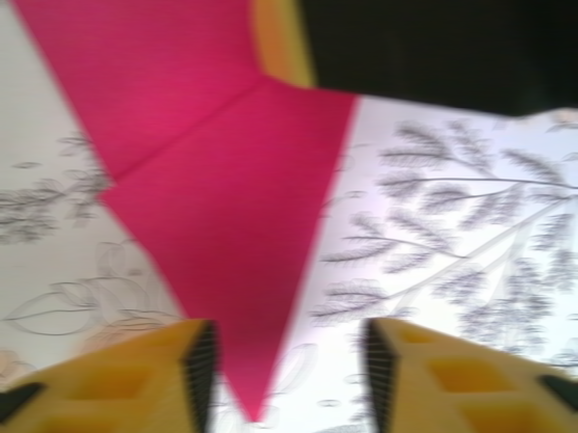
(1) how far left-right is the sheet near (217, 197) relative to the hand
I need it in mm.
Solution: left by 23
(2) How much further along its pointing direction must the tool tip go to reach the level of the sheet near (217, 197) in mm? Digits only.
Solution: 47
